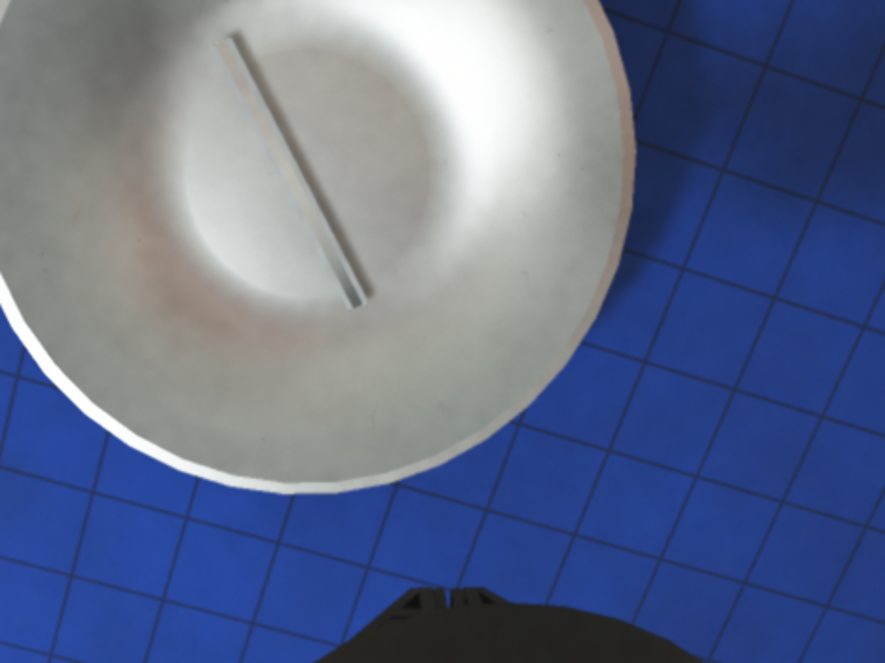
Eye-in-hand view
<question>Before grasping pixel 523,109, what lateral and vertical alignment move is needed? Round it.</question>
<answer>3 cm to the right, then 8 cm up</answer>
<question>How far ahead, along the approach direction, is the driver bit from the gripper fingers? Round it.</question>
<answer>about 11 cm</answer>
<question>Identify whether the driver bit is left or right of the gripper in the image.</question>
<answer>left</answer>
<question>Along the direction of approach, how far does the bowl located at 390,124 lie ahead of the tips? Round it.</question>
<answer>about 12 cm</answer>
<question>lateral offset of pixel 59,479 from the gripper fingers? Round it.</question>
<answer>11 cm to the left</answer>
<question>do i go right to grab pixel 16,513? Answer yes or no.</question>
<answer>no</answer>
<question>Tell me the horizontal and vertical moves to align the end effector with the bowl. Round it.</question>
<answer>1 cm to the left, then 8 cm up</answer>
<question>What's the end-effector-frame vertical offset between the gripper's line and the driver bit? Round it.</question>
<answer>7 cm up</answer>
